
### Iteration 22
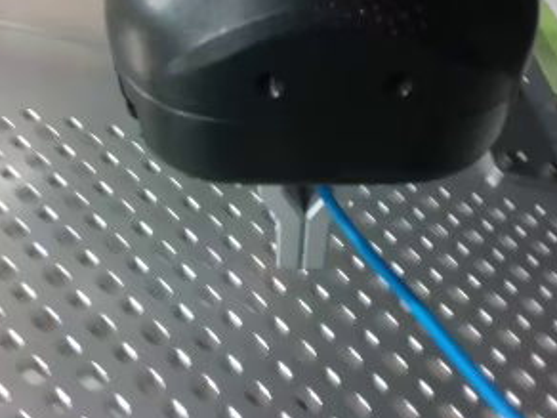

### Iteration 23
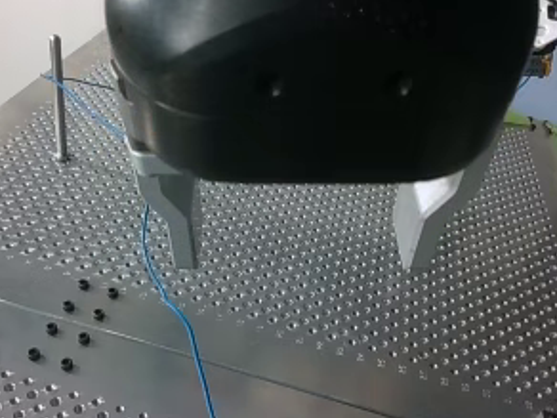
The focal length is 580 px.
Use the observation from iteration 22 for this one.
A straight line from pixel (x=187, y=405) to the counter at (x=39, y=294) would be 71mm long.
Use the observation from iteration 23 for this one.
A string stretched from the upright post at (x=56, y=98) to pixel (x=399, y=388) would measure 493mm.
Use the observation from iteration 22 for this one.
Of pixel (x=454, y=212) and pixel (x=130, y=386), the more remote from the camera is pixel (x=454, y=212).
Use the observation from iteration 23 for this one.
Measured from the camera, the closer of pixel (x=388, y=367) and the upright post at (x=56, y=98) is pixel (x=388, y=367).
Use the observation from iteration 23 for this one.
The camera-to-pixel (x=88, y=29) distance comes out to 1644mm.
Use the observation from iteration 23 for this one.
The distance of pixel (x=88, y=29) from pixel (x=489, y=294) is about 1389mm.
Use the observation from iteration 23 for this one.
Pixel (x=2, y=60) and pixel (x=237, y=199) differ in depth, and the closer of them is pixel (x=237, y=199).
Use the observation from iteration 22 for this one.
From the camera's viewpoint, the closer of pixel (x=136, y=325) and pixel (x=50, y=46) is pixel (x=136, y=325).
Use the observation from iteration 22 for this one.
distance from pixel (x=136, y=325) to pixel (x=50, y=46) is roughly 182mm
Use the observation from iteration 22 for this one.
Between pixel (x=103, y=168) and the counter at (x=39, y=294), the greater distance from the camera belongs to pixel (x=103, y=168).
